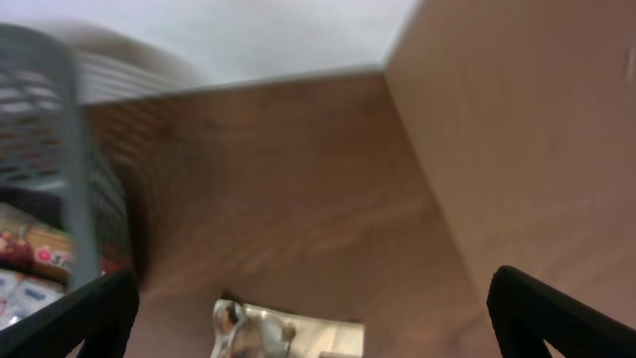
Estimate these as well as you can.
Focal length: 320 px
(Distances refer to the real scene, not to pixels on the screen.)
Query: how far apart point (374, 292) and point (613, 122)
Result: 38.3cm.
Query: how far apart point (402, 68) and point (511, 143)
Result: 27.4cm.
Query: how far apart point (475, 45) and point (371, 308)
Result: 43.4cm.
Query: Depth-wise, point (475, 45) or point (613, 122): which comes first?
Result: Point (613, 122).
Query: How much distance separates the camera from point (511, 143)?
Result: 44.7cm.
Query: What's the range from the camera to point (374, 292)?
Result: 53.3cm.
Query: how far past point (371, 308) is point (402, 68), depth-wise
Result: 11.5cm.
